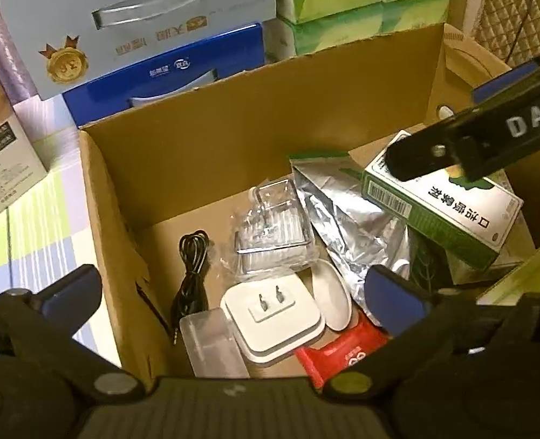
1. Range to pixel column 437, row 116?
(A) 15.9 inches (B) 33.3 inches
A
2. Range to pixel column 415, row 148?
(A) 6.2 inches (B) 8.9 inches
A
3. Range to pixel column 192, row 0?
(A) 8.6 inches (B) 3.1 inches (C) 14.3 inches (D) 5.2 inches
C
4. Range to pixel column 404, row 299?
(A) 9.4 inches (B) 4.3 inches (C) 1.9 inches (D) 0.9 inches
B
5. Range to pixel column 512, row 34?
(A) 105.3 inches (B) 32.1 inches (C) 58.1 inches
B
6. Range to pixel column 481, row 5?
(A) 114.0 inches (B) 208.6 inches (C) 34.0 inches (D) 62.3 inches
C
